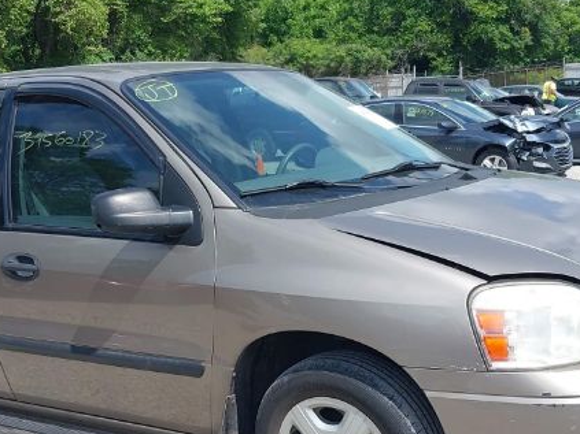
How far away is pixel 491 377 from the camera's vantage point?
306 cm

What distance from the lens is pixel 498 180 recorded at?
426 centimetres

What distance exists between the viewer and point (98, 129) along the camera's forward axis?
4.01 m

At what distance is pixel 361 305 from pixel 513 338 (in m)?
0.51

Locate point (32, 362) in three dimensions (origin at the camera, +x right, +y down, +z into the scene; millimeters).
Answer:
(-1133, 638, 4127)

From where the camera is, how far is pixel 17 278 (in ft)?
13.4

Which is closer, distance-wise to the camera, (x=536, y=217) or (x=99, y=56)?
(x=536, y=217)

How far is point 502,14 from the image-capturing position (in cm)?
6179

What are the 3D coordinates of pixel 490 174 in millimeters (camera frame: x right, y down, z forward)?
(917, -191, 4452)

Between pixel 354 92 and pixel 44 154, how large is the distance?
25713mm

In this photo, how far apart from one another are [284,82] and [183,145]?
1016 mm

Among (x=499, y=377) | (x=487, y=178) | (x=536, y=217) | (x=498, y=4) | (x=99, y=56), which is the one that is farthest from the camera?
(x=498, y=4)

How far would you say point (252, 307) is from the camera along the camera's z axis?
136 inches

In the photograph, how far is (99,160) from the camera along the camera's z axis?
13.1 feet

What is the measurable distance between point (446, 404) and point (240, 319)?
0.81 m

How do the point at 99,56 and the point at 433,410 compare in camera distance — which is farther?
the point at 99,56

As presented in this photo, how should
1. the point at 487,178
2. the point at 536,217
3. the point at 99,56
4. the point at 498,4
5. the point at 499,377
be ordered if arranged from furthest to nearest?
the point at 498,4
the point at 99,56
the point at 487,178
the point at 536,217
the point at 499,377

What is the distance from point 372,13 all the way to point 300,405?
6267 cm

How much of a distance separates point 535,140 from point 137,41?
21884mm

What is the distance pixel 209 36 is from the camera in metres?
36.0

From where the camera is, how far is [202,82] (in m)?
4.29

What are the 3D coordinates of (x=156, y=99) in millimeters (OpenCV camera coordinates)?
(-555, -489, 4011)

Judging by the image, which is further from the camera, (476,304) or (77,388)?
(77,388)
